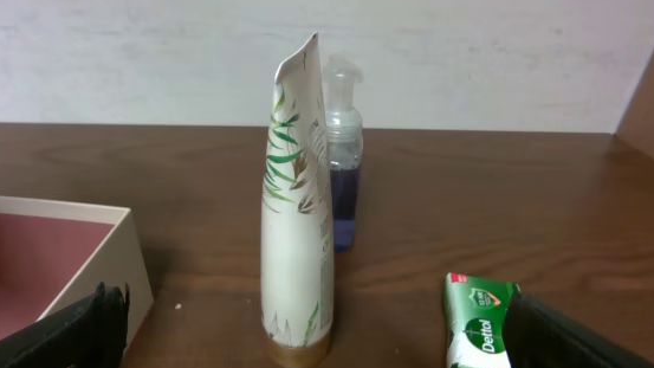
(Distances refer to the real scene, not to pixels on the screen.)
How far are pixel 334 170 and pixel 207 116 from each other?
34.2cm

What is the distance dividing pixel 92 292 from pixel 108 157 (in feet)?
1.063

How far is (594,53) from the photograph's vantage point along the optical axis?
0.585 m

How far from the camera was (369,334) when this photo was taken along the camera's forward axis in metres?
0.291

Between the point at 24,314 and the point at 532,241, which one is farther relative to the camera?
the point at 532,241

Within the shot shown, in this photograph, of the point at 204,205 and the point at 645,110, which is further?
the point at 645,110

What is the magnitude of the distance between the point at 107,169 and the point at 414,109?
0.448 meters

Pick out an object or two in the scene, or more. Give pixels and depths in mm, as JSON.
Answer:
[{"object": "white tube", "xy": [297, 206], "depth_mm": 199}]

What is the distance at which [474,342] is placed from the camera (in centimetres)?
26.0

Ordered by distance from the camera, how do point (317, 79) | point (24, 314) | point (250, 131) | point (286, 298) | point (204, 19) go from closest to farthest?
point (317, 79) → point (286, 298) → point (24, 314) → point (204, 19) → point (250, 131)

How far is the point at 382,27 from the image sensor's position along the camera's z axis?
0.541 meters

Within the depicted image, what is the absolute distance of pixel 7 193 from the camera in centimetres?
41.3

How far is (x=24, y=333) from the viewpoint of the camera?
0.220 ft

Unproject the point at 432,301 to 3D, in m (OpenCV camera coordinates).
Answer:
(0.087, 0.097, 0.323)

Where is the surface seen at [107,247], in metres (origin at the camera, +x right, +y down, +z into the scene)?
(-0.139, 0.040, 0.237)

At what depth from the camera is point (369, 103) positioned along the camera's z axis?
59.9cm

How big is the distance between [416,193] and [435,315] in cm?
18.2

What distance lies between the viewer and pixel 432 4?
53.0cm
